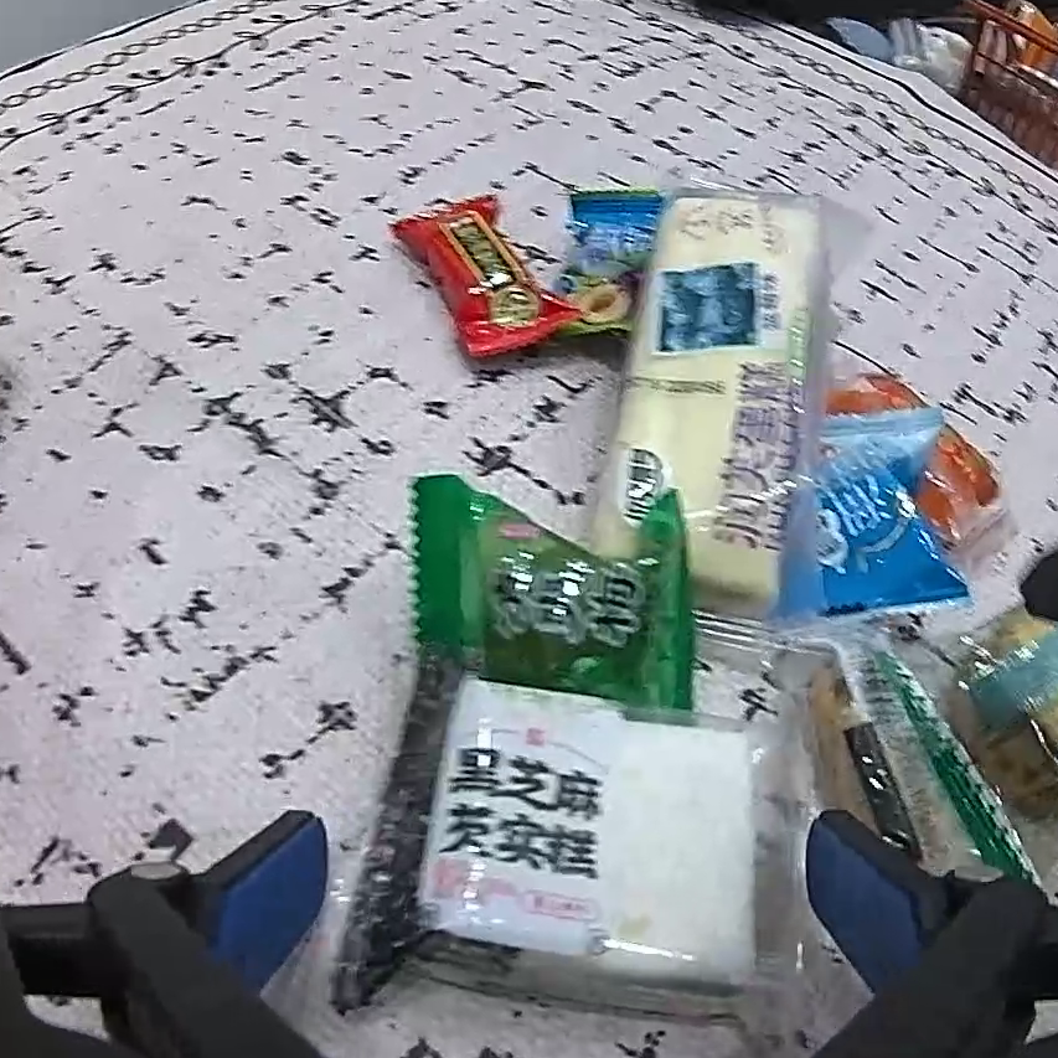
(1) From the camera's perspective, is 'to the right of the blue packet near (863, 535)' a wrong description of where the red candy near (484, 273) is?
Solution: Yes
(2) From the camera's view, a person staring at the green packet near (578, 609) hears 'look at the blue packet near (863, 535)'. Which way do they turn, left or right?
Solution: Right
(3) If you guide a person facing the camera toward the long cream bar by clock directions, with 12 straight ahead, is it closer to 3 o'clock or 9 o'clock?
Solution: 9 o'clock
(4) Which way should the camera pan to push the long cream bar out of the frame as quickly as possible: left or right?
Solution: Left
(5) If a loop walks image rows from top to bottom, which of the green packet near (578, 609) or the long cream bar does it hit first?
Solution: The long cream bar
(6) To blur out the part of the patterned bed cover near (181, 424) for privacy, which half of the image should I blur, left or right?
Solution: Left
